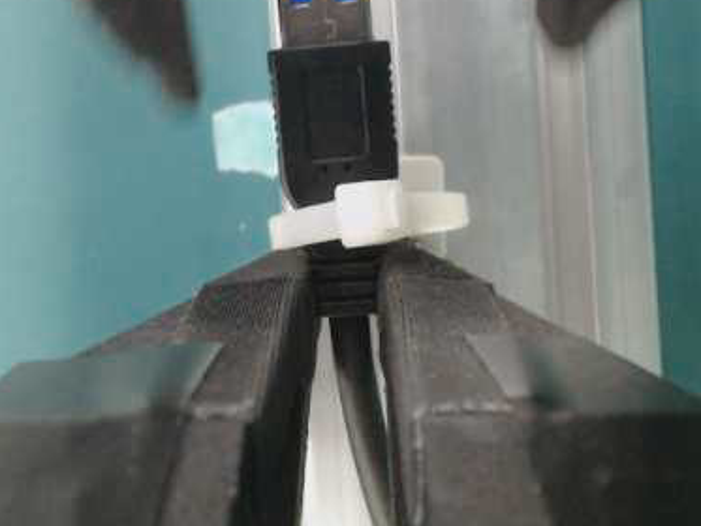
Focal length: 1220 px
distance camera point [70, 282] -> 22.5 cm
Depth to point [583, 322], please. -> 21.4 cm
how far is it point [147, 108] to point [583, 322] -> 8.8 cm
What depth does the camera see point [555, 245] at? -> 21.4 cm
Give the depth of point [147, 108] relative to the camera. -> 22.5 cm
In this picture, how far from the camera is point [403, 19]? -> 21.4 cm
